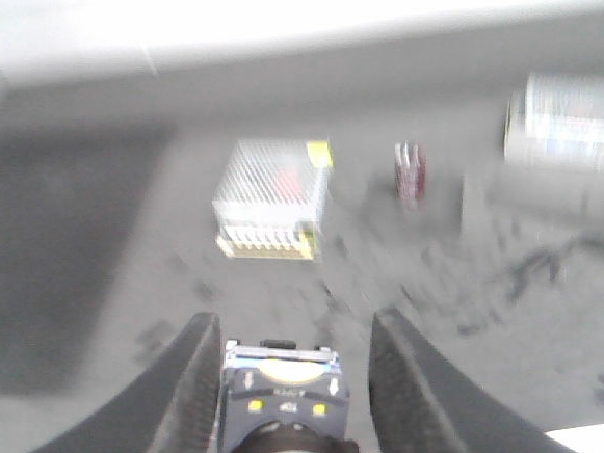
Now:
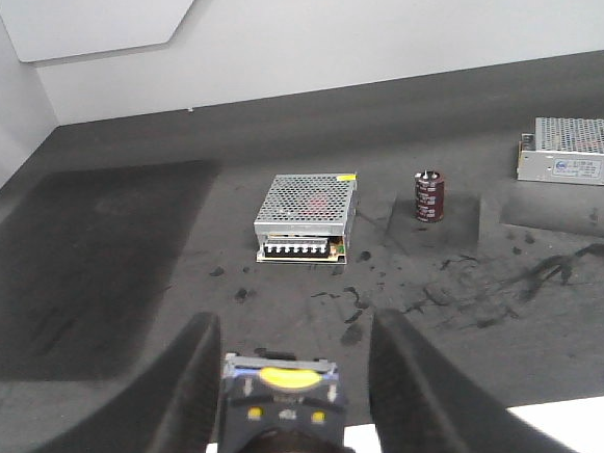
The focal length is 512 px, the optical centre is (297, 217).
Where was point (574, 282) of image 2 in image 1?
[562, 279]
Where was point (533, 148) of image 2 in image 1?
[523, 120]
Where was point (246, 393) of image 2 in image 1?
moved
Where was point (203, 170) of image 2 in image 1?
[162, 137]
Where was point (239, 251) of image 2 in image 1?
[200, 237]
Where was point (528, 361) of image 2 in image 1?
[512, 375]
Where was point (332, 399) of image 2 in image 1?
moved
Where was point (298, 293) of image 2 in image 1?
[264, 289]
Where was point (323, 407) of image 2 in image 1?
moved
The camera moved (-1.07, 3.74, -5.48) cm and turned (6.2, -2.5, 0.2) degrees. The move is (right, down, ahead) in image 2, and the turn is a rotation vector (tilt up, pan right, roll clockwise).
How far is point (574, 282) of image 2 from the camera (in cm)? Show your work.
Match in image 1: (562, 279)
Lens distortion: small
Corrected for the turn = (562, 279) rotated by (-6.2, 2.5, -0.2) degrees = (597, 337)
Disparity in y = 337 - 282 = 55 px
Pixels from centre = 337 - 217 = 120 px
Depth = (focal length * move down - pixels from centre * move ahead) / disparity = (512 * 3.74 - 120 * (-5.48)) / 55 = (1914.88 - (-657.6)) / 55 = 2572.48 / 55 = 46.8 cm
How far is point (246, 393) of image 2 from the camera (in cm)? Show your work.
Match in image 1: it moved, so can't triangulate
Depth ≈ 10.7 cm
